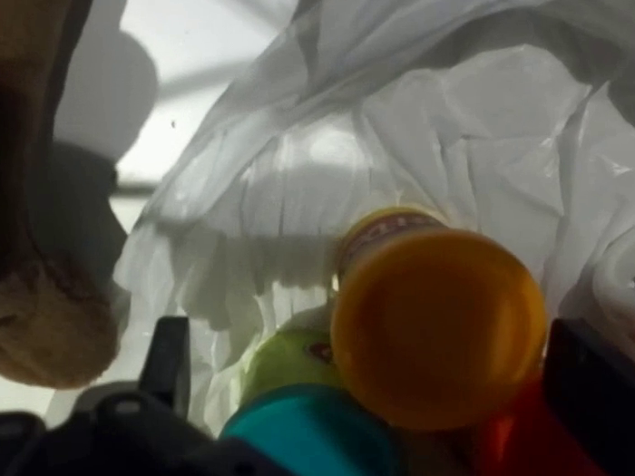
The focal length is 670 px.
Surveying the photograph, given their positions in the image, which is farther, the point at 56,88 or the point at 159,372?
the point at 56,88

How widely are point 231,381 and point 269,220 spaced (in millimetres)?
55

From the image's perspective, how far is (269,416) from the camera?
166 millimetres

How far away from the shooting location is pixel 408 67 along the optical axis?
0.192 m

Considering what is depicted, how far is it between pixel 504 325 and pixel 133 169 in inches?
4.52

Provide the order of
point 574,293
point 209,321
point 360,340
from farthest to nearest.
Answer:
point 574,293 > point 209,321 > point 360,340

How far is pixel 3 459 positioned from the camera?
94 millimetres

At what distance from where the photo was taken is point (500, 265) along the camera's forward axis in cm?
15.5

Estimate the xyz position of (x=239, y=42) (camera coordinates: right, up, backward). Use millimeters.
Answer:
(-23, 57, -191)

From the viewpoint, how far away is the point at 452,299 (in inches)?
6.15

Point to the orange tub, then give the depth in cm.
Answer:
[432,326], 15.8 cm

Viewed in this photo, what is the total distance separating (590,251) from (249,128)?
0.113 metres

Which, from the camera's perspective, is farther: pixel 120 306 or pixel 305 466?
pixel 120 306

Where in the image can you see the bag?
(470,113)

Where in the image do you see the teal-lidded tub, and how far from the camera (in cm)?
(311, 436), 16.6 cm

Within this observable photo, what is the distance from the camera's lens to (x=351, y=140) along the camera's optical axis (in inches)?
7.79

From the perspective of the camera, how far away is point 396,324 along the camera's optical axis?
157mm

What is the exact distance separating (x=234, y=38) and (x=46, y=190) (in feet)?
0.243

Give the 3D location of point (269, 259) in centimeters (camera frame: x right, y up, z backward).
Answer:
(-1.5, -0.7, -20.5)

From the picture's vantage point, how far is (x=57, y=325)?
17.3cm
